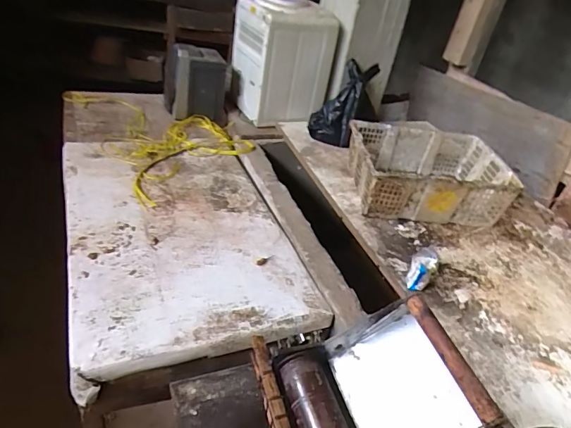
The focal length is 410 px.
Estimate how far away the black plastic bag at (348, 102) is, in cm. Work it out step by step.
Opposite edges: (378, 64), (324, 143)
Actual span ≈ 37.1 cm
Span in the image = √((378 - 324)² + (143 - 64)²) = 96 px
Depth = focal length · actual span / span in the image = 410 · 37.1 / 96 = 158.4 cm
